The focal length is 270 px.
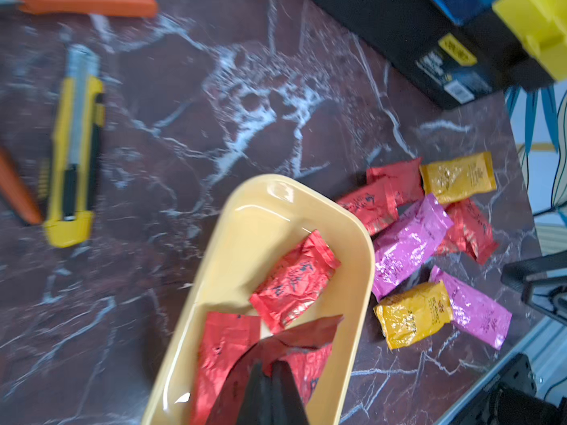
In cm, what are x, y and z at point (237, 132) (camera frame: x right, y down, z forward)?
(-5.1, -8.1, 29.5)

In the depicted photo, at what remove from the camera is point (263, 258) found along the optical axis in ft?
0.956

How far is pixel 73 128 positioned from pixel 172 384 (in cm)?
22.4

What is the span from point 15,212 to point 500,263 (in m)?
0.661

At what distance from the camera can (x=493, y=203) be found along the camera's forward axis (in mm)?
499

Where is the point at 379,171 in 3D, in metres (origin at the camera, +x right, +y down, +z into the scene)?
(0.122, -0.049, 0.357)

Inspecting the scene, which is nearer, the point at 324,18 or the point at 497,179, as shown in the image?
the point at 324,18

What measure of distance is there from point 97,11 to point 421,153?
0.429 meters

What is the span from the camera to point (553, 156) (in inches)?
21.81

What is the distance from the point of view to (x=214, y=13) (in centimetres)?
29.5

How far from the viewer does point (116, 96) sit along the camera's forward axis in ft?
0.802

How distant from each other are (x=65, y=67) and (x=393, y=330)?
1.406ft

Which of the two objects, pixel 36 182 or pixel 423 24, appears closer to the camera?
pixel 36 182

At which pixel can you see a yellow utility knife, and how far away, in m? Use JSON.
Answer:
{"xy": [74, 153], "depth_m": 0.212}

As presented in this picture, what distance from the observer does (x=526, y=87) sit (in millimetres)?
358

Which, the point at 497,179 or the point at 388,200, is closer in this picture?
the point at 388,200

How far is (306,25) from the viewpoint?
0.349m

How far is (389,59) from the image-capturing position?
401 millimetres
